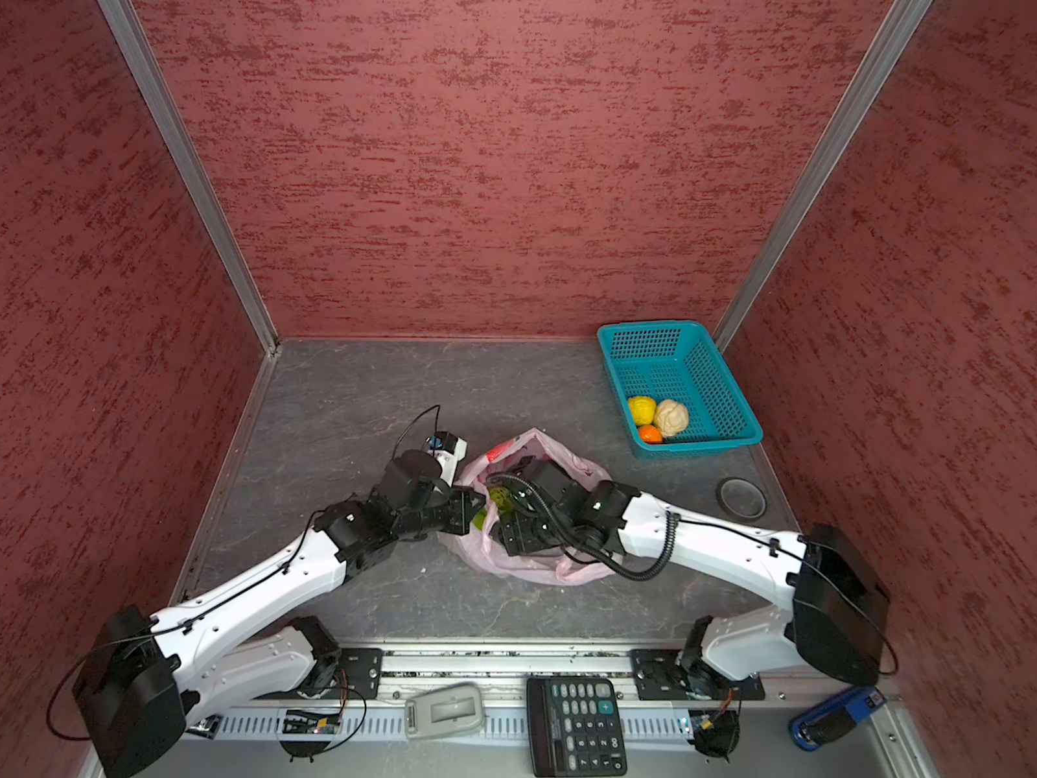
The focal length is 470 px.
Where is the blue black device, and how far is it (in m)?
(839, 712), 0.694 m
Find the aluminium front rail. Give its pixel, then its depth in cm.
(501, 673), 76.8 cm
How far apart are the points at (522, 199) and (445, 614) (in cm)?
80.5
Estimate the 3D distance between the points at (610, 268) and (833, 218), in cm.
42.0
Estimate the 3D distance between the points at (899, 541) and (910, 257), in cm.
44.9
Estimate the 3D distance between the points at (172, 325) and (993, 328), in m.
1.269
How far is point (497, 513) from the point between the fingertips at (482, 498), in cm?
4.7
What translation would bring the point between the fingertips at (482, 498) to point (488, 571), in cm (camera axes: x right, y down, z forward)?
0.9, 10.6, -3.7
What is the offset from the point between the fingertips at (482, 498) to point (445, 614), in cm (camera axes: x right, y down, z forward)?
-6.3, 21.2, 4.1
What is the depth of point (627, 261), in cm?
108.1
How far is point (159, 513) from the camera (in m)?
0.836
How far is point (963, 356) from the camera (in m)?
0.654
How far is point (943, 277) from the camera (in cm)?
68.3
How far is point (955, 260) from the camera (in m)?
0.665
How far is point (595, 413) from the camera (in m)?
1.102
